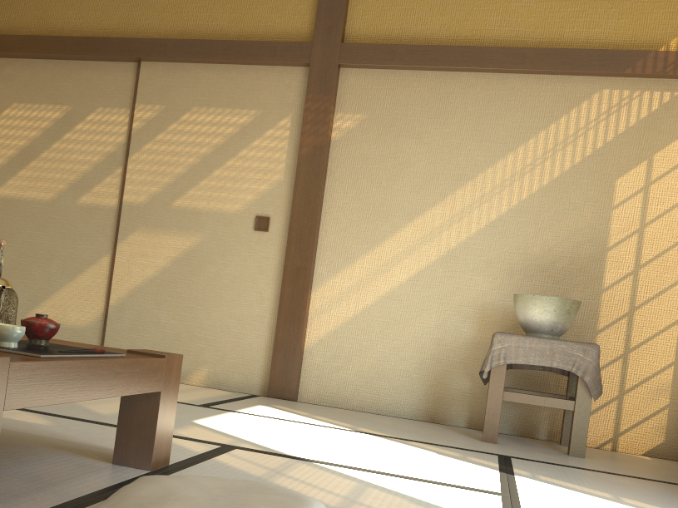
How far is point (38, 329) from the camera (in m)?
1.909
